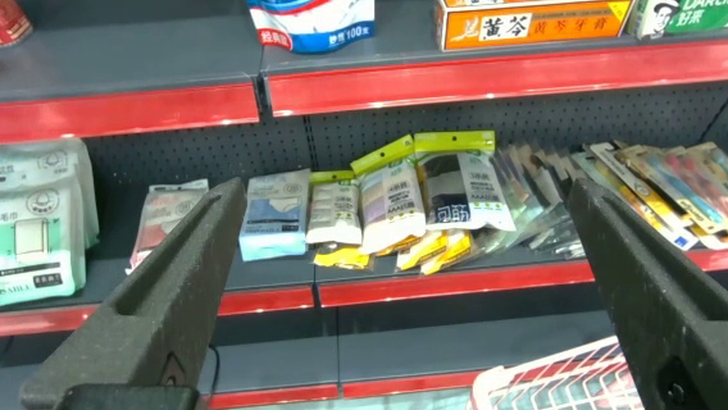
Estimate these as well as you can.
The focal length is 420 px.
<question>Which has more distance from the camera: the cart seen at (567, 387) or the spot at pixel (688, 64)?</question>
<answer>the cart seen at (567, 387)</answer>
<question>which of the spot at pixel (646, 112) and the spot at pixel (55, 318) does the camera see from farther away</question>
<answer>the spot at pixel (646, 112)</answer>
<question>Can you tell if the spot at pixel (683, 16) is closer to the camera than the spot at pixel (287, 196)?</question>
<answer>yes</answer>
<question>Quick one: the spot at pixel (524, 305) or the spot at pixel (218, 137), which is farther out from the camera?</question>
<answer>the spot at pixel (524, 305)</answer>
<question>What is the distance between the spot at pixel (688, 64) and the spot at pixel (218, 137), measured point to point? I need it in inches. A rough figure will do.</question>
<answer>29 inches</answer>
